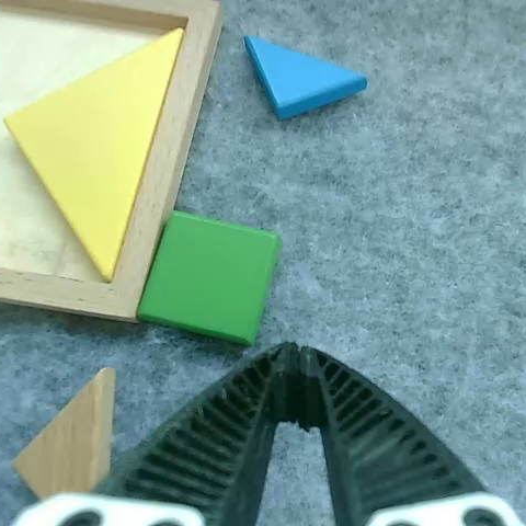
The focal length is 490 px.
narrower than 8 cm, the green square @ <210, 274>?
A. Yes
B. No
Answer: A
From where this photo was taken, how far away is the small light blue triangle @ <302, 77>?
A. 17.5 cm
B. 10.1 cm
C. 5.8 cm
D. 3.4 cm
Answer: A
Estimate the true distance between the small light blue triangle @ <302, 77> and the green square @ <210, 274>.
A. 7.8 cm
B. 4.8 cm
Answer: A
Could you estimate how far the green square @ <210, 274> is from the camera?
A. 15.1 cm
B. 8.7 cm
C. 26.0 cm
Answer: A
